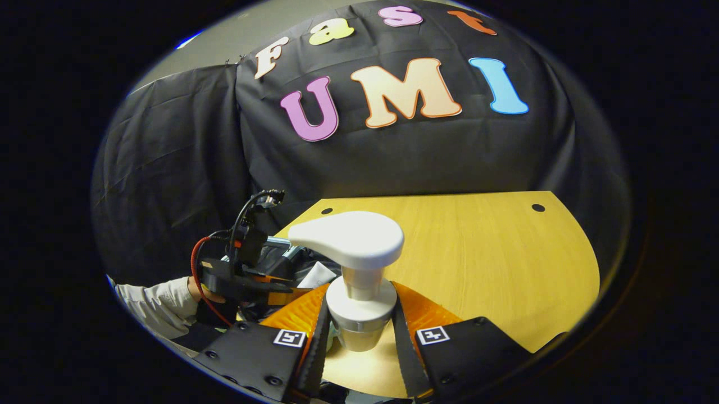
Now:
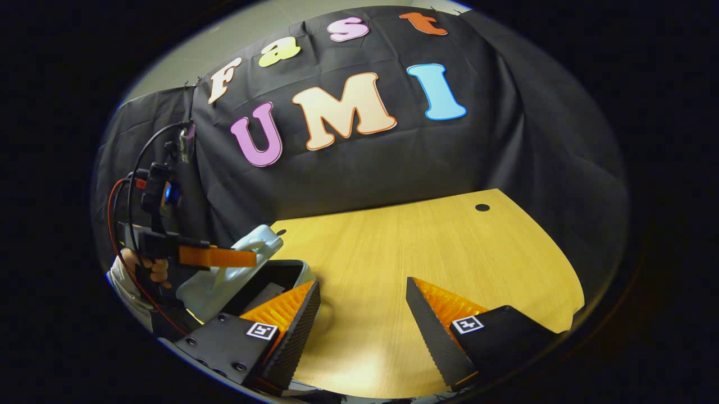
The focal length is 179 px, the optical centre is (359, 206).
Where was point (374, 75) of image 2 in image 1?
[436, 61]
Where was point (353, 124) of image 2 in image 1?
[416, 105]
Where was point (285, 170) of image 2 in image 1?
[339, 147]
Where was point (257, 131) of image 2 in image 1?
[311, 105]
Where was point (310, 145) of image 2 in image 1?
[370, 122]
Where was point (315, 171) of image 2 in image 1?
[372, 150]
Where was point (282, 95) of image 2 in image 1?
[338, 71]
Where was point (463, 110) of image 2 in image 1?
[525, 107]
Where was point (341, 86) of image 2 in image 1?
[403, 68]
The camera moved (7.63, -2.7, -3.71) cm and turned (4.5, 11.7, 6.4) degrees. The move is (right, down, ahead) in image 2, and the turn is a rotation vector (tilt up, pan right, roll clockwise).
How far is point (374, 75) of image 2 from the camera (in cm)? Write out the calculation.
Same point in image 1: (436, 61)
Lens distortion: too large to triangulate
Depth ≈ 54.5 cm
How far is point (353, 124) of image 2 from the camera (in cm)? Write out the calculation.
Same point in image 1: (416, 105)
Lens distortion: too large to triangulate
Depth ≈ 64.6 cm
